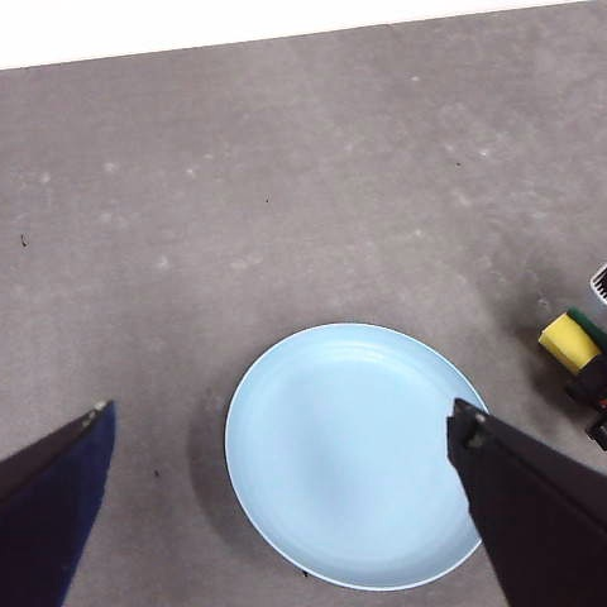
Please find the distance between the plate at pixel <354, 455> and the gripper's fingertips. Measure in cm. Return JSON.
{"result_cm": 31.9}

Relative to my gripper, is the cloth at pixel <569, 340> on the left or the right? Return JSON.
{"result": "right"}

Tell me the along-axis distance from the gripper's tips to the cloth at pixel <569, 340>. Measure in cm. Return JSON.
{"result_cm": 31.1}

